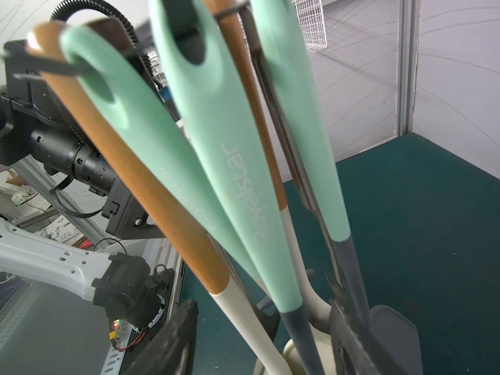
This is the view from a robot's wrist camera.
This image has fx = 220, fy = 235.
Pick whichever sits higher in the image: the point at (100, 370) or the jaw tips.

the jaw tips

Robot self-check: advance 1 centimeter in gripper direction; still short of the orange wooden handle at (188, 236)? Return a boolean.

true

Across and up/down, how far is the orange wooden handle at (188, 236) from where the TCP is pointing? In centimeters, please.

left: 3.5 centimeters, up: 2.1 centimeters

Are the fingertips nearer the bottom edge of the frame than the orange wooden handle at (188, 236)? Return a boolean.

true

